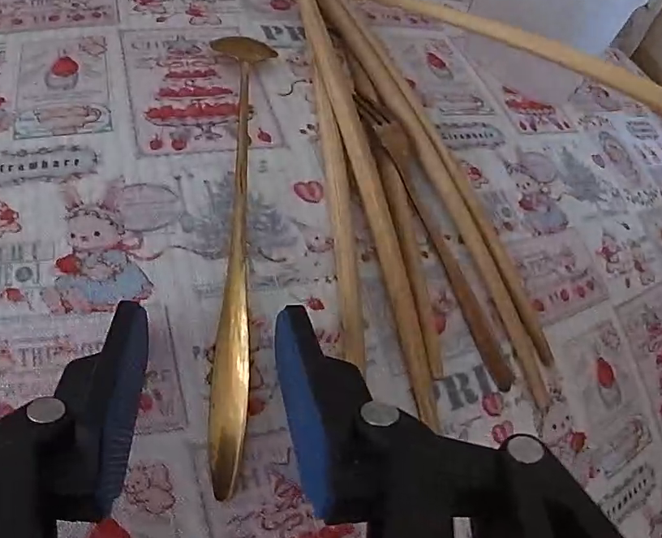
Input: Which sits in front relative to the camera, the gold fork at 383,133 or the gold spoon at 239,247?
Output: gold spoon
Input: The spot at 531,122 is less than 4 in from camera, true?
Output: no
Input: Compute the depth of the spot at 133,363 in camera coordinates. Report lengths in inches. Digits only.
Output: 3.9
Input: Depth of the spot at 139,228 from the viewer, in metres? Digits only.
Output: 0.140
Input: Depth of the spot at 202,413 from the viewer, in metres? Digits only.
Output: 0.122
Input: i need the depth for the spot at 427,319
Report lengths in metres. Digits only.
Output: 0.153
